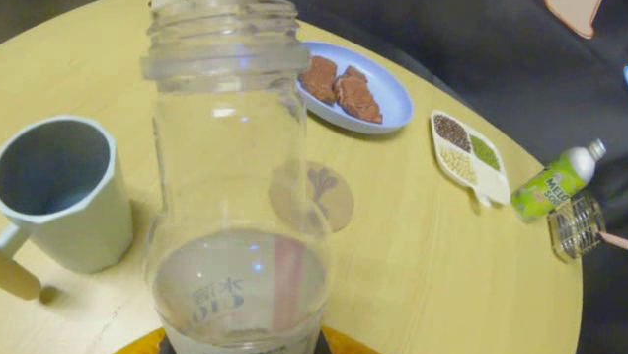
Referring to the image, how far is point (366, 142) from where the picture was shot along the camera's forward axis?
0.41 metres

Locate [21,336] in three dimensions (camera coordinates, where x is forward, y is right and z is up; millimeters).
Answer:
(140, -219, -138)

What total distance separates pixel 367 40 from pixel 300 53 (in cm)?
77.8

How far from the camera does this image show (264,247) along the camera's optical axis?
0.08m

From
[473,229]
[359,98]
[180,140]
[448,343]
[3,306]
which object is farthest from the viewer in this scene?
[359,98]

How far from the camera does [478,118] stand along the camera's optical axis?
59.6 centimetres

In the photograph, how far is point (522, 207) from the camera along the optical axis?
43.2 cm

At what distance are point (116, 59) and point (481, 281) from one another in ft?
1.96

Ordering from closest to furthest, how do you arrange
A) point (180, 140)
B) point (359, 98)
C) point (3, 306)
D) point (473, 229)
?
1. point (180, 140)
2. point (3, 306)
3. point (473, 229)
4. point (359, 98)

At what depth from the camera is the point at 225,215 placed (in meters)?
0.08

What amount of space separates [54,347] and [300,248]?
0.23 m

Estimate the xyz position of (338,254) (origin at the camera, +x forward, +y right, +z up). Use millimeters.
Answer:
(300, 25, -83)

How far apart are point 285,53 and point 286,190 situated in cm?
4.0

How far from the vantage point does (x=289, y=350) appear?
91 millimetres

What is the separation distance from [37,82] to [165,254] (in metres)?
0.44

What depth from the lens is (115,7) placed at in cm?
47.9

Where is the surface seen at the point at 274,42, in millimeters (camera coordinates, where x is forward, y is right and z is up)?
(72, -8, 38)

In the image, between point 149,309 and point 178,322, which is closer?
point 178,322

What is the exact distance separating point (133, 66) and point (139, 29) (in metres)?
0.14

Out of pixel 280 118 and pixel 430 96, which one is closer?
pixel 280 118

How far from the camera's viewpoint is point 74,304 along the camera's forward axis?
17.7cm

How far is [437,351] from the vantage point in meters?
0.27

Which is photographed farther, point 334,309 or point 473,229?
point 473,229
